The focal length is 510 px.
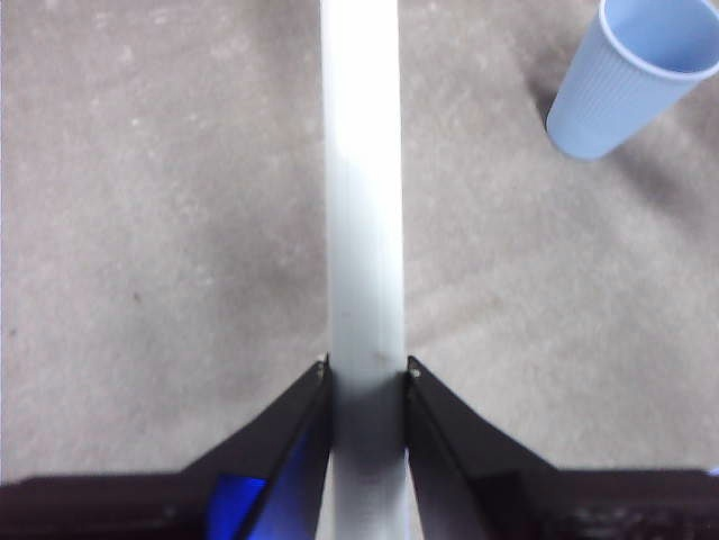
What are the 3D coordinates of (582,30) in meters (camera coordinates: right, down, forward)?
(0.193, -0.216, 0.463)

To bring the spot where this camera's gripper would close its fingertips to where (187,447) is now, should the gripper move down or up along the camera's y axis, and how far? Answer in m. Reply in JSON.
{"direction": "down", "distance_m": 0.073}

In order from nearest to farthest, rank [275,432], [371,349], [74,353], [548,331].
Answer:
1. [275,432]
2. [371,349]
3. [74,353]
4. [548,331]

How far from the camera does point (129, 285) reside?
13.11 inches

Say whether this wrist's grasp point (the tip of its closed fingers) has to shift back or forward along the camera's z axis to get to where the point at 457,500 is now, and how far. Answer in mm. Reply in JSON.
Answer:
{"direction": "back", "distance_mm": 41}

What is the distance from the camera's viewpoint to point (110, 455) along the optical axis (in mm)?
294

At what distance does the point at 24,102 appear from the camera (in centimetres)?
37.5

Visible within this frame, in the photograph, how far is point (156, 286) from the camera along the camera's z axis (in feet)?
1.098

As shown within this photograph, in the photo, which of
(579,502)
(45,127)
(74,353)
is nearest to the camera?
(579,502)

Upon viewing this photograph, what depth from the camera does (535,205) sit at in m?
0.381

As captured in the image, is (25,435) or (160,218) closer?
(25,435)

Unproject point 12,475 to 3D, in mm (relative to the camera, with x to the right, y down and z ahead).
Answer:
(-199, 115, 285)

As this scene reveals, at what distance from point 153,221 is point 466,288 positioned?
0.220 m

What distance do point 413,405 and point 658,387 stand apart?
297 mm

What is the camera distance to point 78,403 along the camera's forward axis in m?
0.303

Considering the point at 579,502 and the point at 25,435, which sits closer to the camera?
the point at 579,502

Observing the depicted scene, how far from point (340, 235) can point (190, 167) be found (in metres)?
0.289

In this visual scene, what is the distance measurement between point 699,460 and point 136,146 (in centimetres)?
43.5

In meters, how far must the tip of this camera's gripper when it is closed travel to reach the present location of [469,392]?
0.217

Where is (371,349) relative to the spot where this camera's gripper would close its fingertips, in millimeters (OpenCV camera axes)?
(0, -12, -8)

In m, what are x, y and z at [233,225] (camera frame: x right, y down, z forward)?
(-0.094, -0.032, 0.356)

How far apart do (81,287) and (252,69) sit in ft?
0.691

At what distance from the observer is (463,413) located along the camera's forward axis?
0.323 feet

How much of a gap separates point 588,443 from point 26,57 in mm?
487

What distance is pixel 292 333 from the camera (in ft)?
1.084

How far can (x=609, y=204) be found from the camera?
38.8 cm

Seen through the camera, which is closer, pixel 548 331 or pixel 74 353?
pixel 74 353
